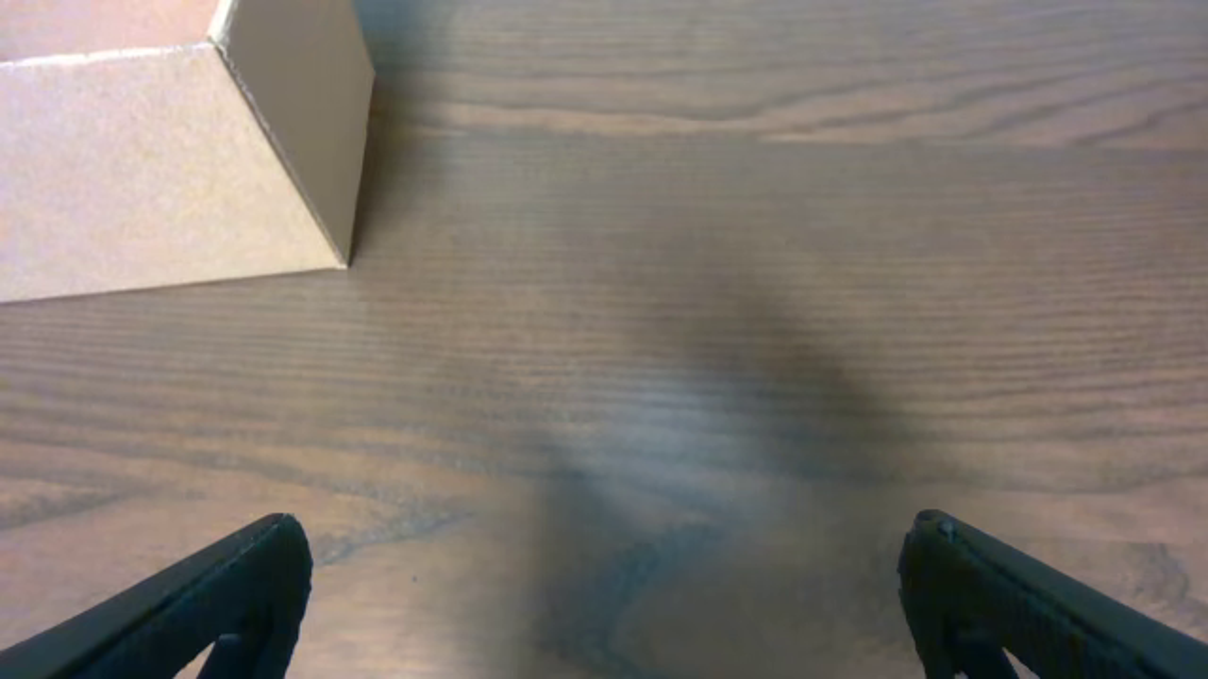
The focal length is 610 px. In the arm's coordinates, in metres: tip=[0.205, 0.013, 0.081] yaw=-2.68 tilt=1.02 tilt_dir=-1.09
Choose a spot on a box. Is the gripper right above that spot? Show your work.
Box: pixel (185, 102)
Going straight down, the gripper lands at: (608, 645)
Gap right in the picture ≈ -0.123 m
Gap up in the picture ≈ 0.132 m
Picture right, in the arm's axes = (cos(yaw), sin(yaw)) = (cos(-2.68), sin(-2.68)) = (-0.895, -0.445)
Picture up, in the arm's axes = (-sin(yaw), cos(yaw)) = (0.445, -0.895)
Move = gap right * picture right + gap up * picture up = -0.123 * (-0.895, -0.445) + 0.132 * (0.445, -0.895) = (0.169, -0.063) m
New position = tip + move = (0.205, 0.013) + (0.169, -0.063) = (0.374, -0.050) m
Distance to move = sqrt(0.169^2 + (-0.063)^2) = 0.180 m
Lined up (within 0.02 m)? 0.180 >= 0.02, so no
